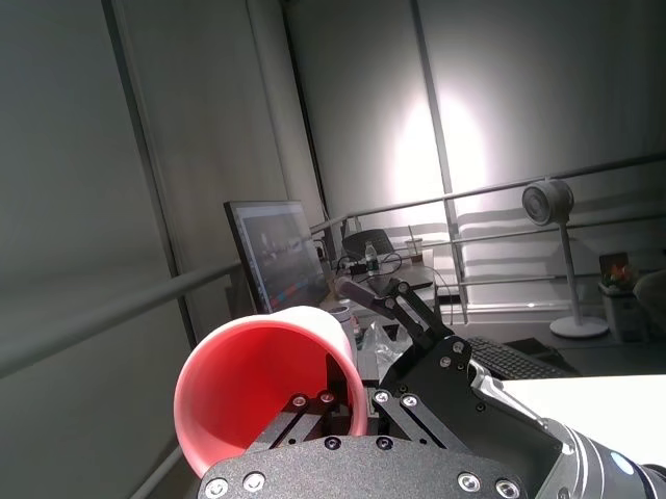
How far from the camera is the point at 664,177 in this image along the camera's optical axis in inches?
98.64

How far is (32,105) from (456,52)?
265.0 centimetres

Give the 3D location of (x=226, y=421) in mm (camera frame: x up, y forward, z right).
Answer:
(-53, 124, -32)

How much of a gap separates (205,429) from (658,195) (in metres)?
3.228

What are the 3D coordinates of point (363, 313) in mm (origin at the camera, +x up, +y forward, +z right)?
(-226, 1427, 119)

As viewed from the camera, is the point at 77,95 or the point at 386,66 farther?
the point at 386,66

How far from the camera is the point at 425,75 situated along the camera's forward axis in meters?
2.884

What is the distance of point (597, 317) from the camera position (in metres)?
2.598

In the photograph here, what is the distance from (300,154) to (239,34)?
0.904 meters

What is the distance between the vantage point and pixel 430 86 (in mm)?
2889

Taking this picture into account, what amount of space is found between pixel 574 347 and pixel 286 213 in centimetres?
199.8

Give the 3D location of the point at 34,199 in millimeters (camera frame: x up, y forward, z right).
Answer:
(103, 834, -609)

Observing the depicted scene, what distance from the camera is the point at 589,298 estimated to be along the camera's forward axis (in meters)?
2.756

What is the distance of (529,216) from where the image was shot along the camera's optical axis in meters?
2.832

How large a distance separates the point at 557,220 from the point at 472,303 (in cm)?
94.8

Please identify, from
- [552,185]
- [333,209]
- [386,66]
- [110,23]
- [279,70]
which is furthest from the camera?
[333,209]

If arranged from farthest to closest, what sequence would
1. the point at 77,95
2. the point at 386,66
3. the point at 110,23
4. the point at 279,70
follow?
the point at 386,66, the point at 279,70, the point at 110,23, the point at 77,95

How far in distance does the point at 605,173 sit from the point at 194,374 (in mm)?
3143

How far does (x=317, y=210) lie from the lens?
310.0 centimetres

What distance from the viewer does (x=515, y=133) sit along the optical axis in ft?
9.056

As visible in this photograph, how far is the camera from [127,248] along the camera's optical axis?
1.069 meters

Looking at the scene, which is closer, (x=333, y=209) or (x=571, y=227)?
(x=571, y=227)

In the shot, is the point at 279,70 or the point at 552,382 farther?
the point at 279,70
